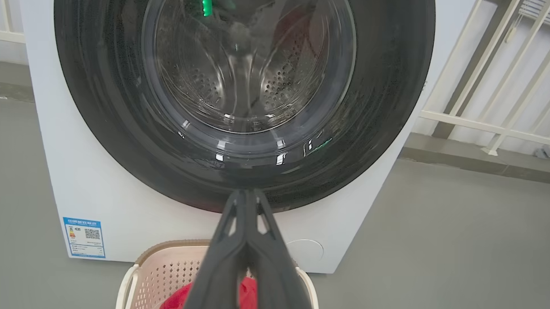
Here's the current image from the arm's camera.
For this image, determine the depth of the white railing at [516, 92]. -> 124.7 centimetres.
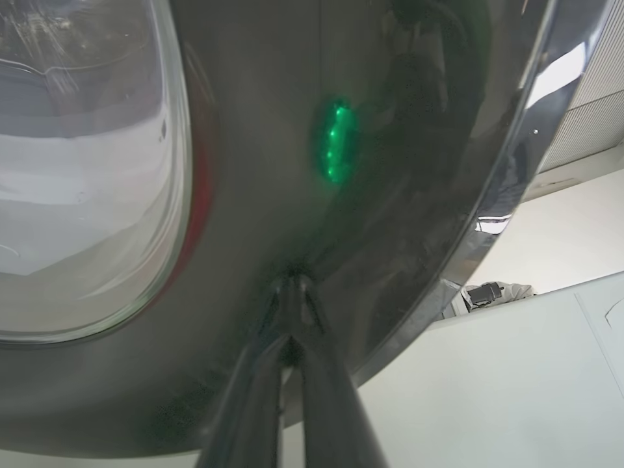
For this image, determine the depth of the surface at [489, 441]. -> 112.2 centimetres.
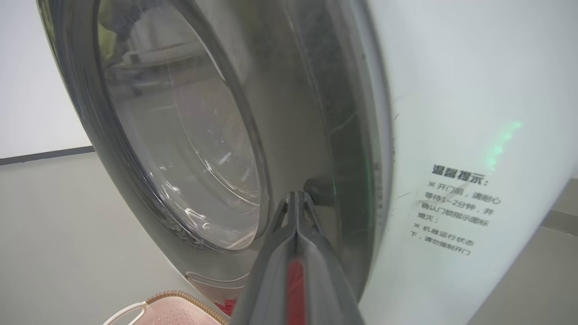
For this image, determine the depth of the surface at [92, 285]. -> 53.2 centimetres.
